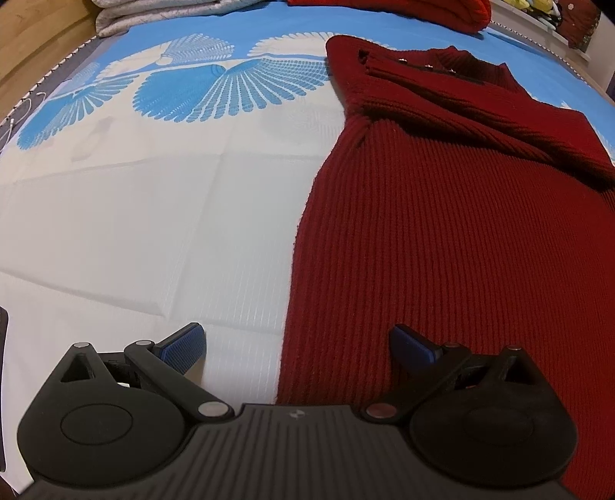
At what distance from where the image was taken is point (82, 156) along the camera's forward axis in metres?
0.246

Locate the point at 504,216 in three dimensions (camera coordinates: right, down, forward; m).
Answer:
(0.173, -0.034, 0.195)

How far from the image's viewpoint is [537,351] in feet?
0.470

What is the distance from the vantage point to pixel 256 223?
7.86 inches

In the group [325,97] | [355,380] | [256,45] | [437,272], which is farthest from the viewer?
[256,45]

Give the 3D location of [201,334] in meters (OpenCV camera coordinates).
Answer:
(-0.050, 0.040, 0.140)

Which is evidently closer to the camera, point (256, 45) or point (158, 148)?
point (158, 148)

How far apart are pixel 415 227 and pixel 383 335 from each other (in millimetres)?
80

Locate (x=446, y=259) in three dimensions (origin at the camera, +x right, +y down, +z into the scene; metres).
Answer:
(0.099, 0.002, 0.175)

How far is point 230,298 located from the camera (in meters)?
0.174

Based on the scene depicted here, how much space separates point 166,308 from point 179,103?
0.247m

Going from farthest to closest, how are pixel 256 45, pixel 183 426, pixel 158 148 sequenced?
pixel 256 45, pixel 158 148, pixel 183 426

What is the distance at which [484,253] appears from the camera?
0.582 feet

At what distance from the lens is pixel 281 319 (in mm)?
168

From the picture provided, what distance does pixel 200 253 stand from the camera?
189 mm

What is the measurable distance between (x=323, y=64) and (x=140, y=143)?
25.3 centimetres

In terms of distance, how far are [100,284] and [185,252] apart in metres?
0.073

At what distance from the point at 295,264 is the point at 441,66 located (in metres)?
0.378

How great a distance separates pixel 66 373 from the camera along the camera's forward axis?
0.065 m

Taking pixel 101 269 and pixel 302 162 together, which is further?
pixel 302 162

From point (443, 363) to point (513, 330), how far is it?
0.401 feet

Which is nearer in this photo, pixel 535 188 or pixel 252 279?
pixel 252 279

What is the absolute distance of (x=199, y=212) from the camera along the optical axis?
20.5 cm
